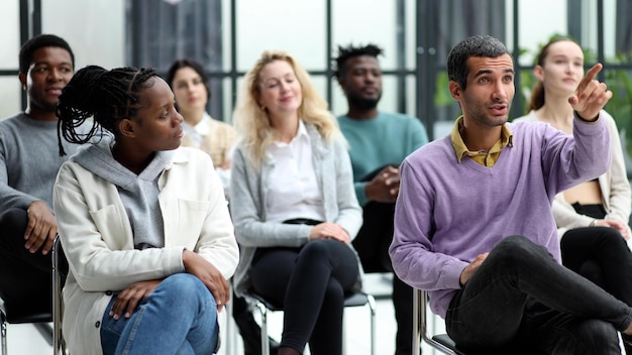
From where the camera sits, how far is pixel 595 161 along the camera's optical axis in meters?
3.76

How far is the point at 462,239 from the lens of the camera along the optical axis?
3.96 meters

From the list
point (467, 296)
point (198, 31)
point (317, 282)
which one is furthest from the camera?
point (198, 31)

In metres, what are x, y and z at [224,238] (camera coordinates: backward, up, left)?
(-4.19, -0.16, 0.24)

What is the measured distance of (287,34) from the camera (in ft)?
27.7

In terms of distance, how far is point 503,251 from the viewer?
11.4 ft

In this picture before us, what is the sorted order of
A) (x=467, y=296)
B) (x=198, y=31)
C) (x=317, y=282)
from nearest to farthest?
(x=467, y=296) → (x=317, y=282) → (x=198, y=31)

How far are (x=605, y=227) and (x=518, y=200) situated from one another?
88cm

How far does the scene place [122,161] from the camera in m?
4.23

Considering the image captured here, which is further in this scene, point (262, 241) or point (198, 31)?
point (198, 31)

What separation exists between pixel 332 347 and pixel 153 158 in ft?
3.68

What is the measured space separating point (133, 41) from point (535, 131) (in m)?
4.15

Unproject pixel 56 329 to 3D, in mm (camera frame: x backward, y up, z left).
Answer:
(-4201, -394, 674)

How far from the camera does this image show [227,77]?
8307 millimetres

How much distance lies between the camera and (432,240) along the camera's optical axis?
4.05 m

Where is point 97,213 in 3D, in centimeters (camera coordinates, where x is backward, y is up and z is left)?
(-400, -9, 54)

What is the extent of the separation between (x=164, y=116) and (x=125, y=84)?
13 cm

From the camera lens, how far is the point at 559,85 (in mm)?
5814

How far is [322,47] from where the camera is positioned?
8421mm

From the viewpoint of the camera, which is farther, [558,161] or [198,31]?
[198,31]

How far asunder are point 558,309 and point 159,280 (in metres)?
0.99

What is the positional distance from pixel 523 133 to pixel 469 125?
14 centimetres

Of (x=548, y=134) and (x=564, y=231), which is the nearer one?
(x=548, y=134)
